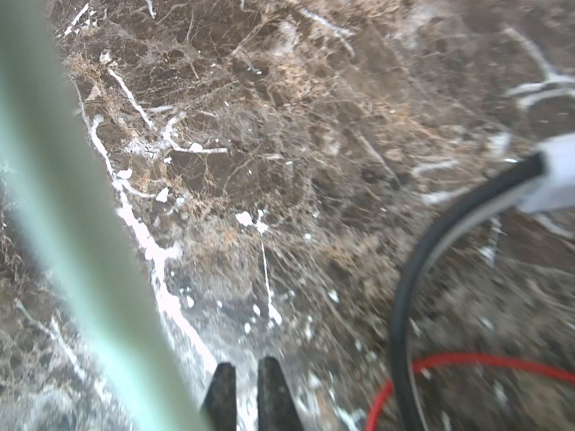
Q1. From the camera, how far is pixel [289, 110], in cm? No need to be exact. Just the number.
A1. 21

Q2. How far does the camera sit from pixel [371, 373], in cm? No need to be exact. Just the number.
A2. 17

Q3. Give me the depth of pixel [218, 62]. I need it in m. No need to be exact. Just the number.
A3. 0.24

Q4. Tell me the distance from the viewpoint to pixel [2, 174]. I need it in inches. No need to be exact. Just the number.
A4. 10

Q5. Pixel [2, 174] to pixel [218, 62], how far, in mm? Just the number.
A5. 207

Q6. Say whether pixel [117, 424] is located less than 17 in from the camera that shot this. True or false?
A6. True

